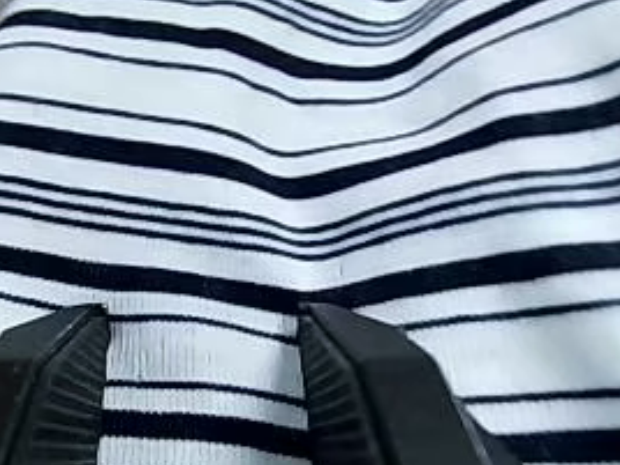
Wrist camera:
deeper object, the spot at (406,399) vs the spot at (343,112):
the spot at (343,112)
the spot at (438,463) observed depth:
0.06m
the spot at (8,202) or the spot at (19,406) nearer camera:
the spot at (19,406)
